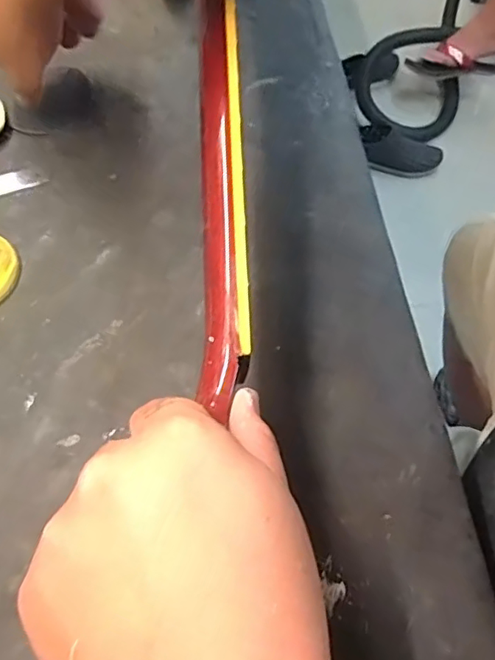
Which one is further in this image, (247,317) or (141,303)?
(141,303)

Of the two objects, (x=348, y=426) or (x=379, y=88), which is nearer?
(x=348, y=426)

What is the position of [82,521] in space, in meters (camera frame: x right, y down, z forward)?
(-0.052, 0.060, 0.172)

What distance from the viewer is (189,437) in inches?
7.19

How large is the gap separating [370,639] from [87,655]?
0.16m

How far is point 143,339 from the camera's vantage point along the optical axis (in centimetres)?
35.5

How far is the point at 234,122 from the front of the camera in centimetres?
30.9

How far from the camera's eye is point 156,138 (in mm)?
450

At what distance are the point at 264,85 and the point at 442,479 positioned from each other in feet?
1.13

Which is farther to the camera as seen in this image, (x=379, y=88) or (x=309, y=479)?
(x=379, y=88)

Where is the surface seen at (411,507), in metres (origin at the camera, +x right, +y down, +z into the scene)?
(0.087, 0.095, 0.301)

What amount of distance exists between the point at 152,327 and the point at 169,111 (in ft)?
0.65

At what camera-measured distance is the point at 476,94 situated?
5.656ft

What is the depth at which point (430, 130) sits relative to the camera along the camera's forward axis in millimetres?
1581

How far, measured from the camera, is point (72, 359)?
343mm

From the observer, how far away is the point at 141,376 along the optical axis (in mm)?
341

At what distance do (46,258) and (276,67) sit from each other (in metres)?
0.26

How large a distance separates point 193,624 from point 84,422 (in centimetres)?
19.0

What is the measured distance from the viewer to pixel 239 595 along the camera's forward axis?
0.16 metres

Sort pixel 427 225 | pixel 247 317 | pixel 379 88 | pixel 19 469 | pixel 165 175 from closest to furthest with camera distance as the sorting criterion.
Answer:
pixel 247 317
pixel 19 469
pixel 165 175
pixel 427 225
pixel 379 88

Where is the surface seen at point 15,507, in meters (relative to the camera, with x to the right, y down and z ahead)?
(-0.123, 0.094, 0.292)

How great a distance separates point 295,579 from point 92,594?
0.06m

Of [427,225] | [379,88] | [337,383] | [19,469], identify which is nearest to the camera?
[19,469]
